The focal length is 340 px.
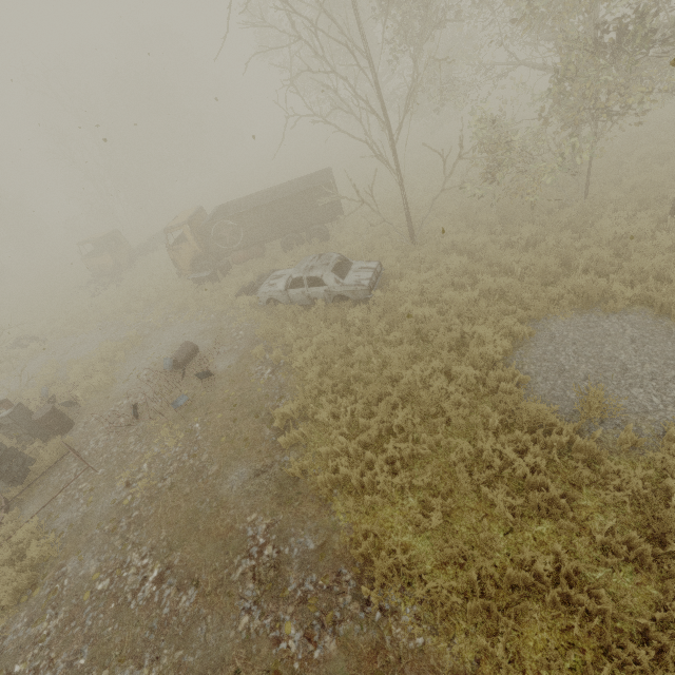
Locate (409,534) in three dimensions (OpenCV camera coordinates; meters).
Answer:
(1.14, 3.10, 5.31)

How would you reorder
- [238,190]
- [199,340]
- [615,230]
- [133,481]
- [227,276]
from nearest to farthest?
[133,481] < [615,230] < [199,340] < [227,276] < [238,190]

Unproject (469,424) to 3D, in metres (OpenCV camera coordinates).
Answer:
(2.54, 1.67, 6.46)

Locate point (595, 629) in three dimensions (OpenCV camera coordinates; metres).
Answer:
(3.03, 3.43, 3.97)

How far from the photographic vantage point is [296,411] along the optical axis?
316 inches

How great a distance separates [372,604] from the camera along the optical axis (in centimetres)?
476

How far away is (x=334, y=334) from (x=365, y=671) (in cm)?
715

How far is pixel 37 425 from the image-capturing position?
32.7 ft

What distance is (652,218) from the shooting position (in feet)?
31.1

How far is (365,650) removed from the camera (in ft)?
14.5

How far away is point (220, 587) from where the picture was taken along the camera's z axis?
552 cm

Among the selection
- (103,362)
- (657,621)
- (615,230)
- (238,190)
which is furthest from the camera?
(238,190)

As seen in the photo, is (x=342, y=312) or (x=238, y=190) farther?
(x=238, y=190)

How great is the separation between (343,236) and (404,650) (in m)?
12.6

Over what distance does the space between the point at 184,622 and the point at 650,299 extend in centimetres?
1099

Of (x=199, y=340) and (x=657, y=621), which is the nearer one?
(x=657, y=621)

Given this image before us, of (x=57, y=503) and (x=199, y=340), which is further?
(x=199, y=340)

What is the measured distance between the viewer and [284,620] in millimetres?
4922

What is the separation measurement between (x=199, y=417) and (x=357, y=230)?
10263 mm

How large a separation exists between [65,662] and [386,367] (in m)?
7.36

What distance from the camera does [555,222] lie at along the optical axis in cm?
1042

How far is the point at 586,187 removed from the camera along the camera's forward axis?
33.9ft
